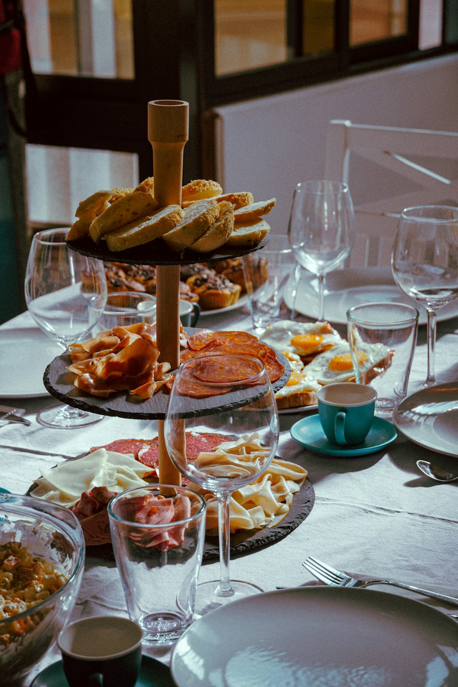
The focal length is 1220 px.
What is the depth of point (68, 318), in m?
1.504
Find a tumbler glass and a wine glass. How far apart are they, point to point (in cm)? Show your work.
Tumbler glass: at (159, 556), depth ≈ 102.8 cm
Wine glass: at (222, 444), depth ≈ 109.3 cm
Offset in the image plane ≈ 10.3 cm
Depth offset = 109.3 − 102.8 = 6.5 cm
Straight-line distance = √(offset in the image plane² + depth offset²) = √(10.3² + 6.5²) = 12.2 cm
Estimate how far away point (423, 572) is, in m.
1.144
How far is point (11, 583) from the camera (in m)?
1.059
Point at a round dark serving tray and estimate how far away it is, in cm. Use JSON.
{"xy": [138, 404], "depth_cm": 112.9}
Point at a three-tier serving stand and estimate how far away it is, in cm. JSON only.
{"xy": [167, 290], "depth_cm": 119.1}
